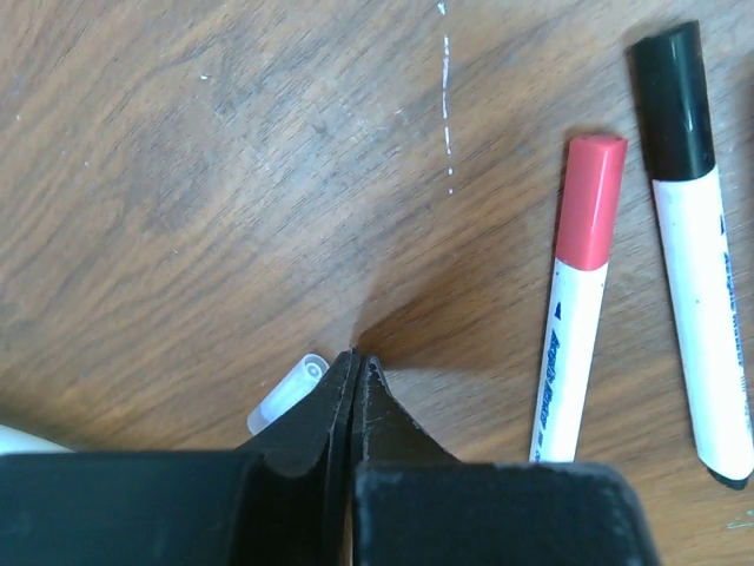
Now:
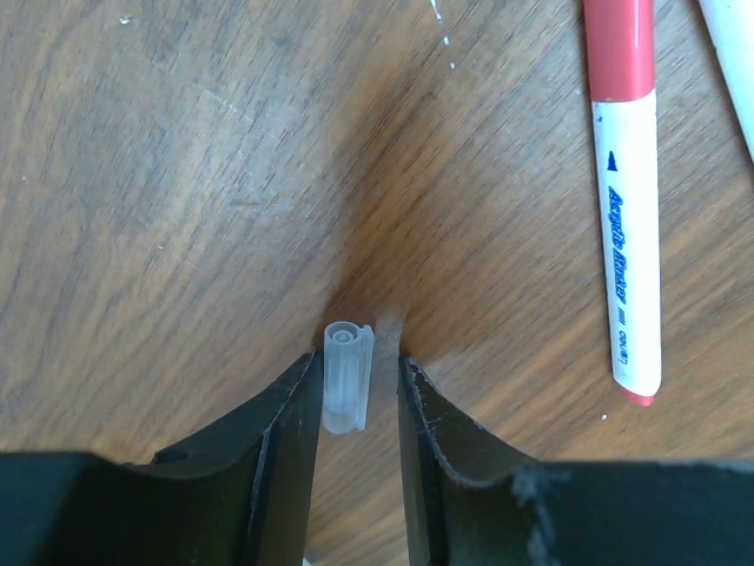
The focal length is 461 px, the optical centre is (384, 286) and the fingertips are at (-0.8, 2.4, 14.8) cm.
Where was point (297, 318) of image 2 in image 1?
[269, 346]
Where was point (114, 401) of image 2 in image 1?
[96, 361]
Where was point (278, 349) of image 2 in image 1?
[246, 366]
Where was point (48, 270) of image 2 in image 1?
[79, 239]
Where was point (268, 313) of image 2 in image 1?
[246, 333]
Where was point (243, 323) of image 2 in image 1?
[224, 335]
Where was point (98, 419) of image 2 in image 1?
[77, 371]
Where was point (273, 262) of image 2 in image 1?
[263, 294]
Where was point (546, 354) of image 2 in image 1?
[473, 447]
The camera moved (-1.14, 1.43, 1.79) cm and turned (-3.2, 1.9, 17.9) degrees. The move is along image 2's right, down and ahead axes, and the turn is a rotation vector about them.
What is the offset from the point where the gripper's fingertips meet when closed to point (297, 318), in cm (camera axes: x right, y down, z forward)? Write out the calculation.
Same point in image 1: (269, 346)
Lens distortion: small
Corrected for the turn = (269, 346) rotated by (3.2, -1.9, -17.9) degrees = (274, 356)
Parallax in y = 356 - 318 = 38 px
Pixels from centre = 356 - 286 = 70 px
Depth = (focal length * move down - pixels from centre * move ahead) / parallax = (461 * 1.43 - 70 * 1.79) / 38 = (659.23 - 125.3) / 38 = 533.93 / 38 = 14.1 cm
Right of the camera = (x - centre x) * depth / focal length = (297 - 384) * 14.1 / 461 = -2.7 cm
Down from the camera = (y - centre y) * depth / focal length = (318 - 286) * 14.1 / 461 = 1.0 cm
From the fingertips = (right, down, depth) - fingertips = (-2.7, 1.0, 14.1) - (-0.8, 2.4, 14.8) = (-1.9, -1.4, -0.7) cm
Would closing now pinch that exact spot? maybe
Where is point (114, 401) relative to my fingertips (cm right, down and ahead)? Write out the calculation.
Same point in image 1: (96, 361)
Lens distortion: small
Corrected for the turn = (96, 361) rotated by (3.2, -1.9, -17.9) degrees = (112, 424)
Parallax in y = 424 - 401 = 23 px
Pixels from centre = 424 - 286 = 138 px
Depth = (focal length * move down - pixels from centre * move ahead) / parallax = (461 * 1.43 - 138 * 1.79) / 23 = (659.23 - 247.02) / 23 = 412.21 / 23 = 17.9 cm
Right of the camera = (x - centre x) * depth / focal length = (114 - 384) * 17.9 / 461 = -10.5 cm
Down from the camera = (y - centre y) * depth / focal length = (401 - 286) * 17.9 / 461 = 4.5 cm
From the fingertips = (right, down, depth) - fingertips = (-10.5, 4.5, 17.9) - (-0.8, 2.4, 14.8) = (-9.7, 2.1, 3.1) cm
Would closing now pinch that exact spot? no
